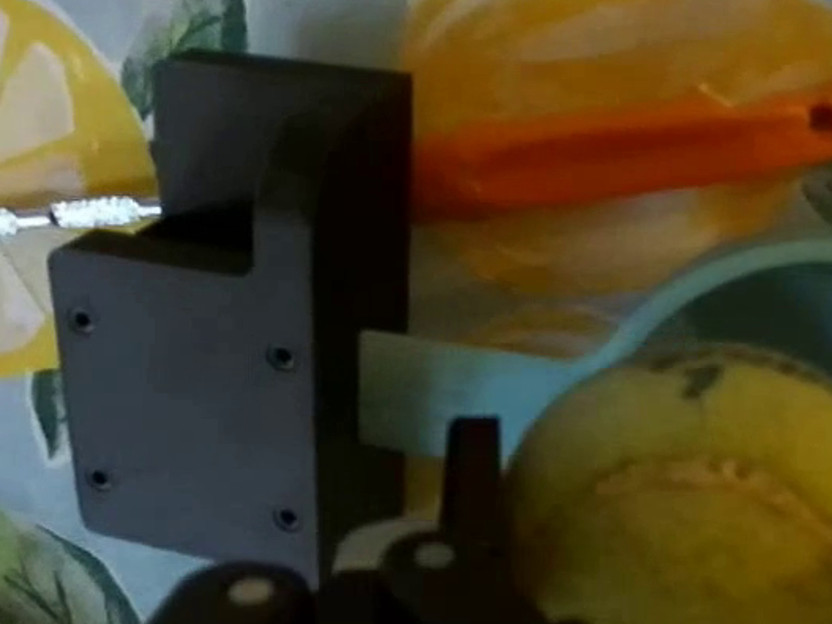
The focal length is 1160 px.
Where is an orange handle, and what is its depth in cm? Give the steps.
Position in the image: (577, 158)
Edges: (647, 106), (659, 191)
Apparent size = √((659 − 647)² + (191 − 106)²) = 86 px
Physical size ≈ 1.5 cm
Depth = focal length × physical size / apparent size = 1160 × 1.5 / 86 = 20.2 cm
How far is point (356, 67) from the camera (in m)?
0.21
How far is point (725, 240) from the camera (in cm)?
21.2
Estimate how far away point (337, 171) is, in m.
0.17
